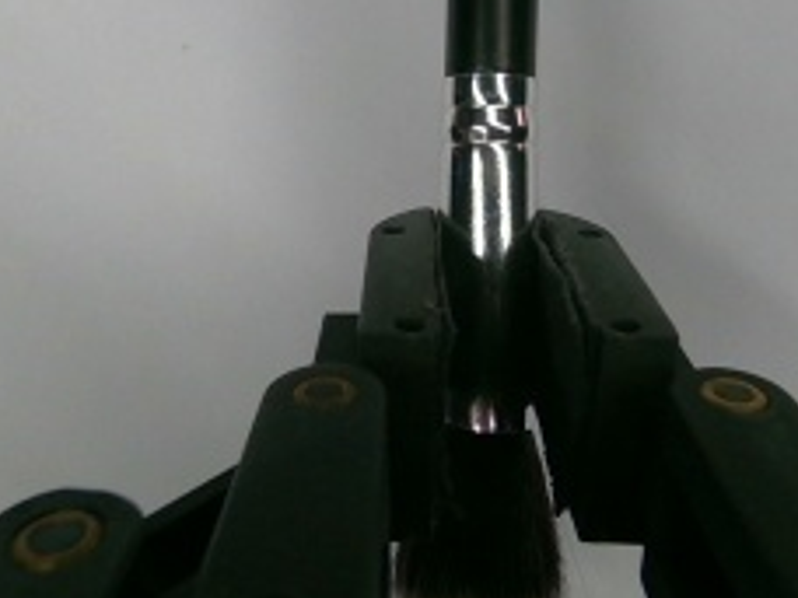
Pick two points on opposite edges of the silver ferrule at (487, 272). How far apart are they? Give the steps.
Real span: about 4.1 cm
Endpoints: (486, 432), (490, 75)
Span in pixels = sqrt((490 - 486)^2 + (432 - 75)^2) = 357 px
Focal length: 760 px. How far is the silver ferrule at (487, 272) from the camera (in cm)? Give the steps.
Distance = focal length * real span / span in pixels = 760 * 4.1 / 357 = 8.7 cm
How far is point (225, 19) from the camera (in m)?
0.148
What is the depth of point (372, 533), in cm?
5.4
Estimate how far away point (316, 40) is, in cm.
14.8
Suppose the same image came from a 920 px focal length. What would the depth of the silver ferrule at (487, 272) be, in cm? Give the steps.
Distance = focal length * real span / span in pixels = 920 * 4.1 / 357 = 10.6 cm
